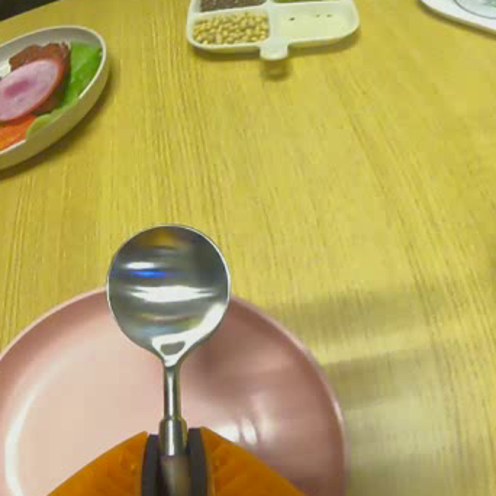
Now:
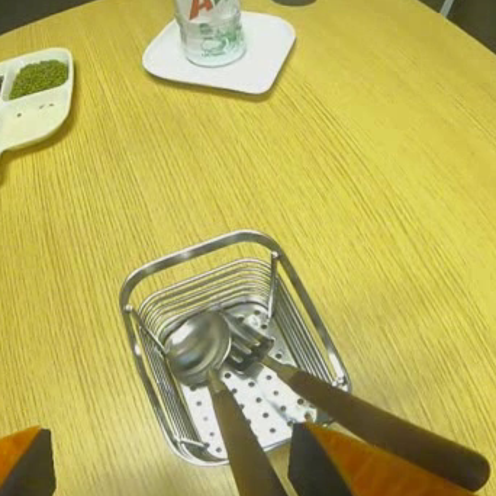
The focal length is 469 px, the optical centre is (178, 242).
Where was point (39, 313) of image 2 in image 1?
[362, 208]
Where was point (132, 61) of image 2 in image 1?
out of view
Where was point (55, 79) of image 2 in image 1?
out of view
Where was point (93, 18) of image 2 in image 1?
out of view
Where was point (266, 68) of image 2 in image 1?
out of view
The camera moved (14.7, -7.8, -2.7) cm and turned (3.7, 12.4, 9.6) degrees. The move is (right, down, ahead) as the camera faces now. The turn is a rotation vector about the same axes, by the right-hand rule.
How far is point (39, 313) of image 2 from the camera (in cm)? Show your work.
Same point in image 1: (362, 208)
Lens distortion: too large to triangulate
Depth ≈ 31.9 cm
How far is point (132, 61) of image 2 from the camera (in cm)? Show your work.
Same point in image 1: out of view, so can't triangulate
Depth ≈ 46.6 cm
